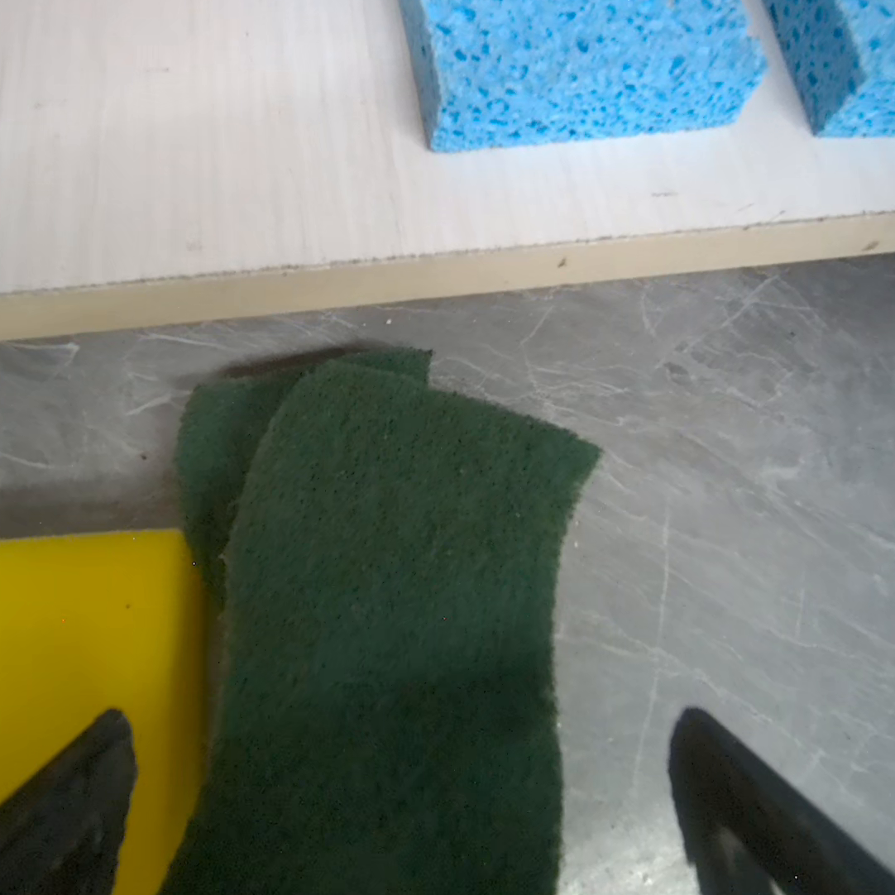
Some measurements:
How far does the arm still need to advance before the fingertips are even with the blue sponge at (565,37) (mm)?
Answer: 81 mm
The blue sponge at (565,37) right of the gripper?
Answer: yep
sideways offset the dark-green sponge at (377,813) vs gripper
In mm, please.
Answer: left: 4 mm
Along the gripper frame's vertical axis, how far is the blue sponge at (565,37) from where the gripper points (mm)?
Answer: up: 104 mm
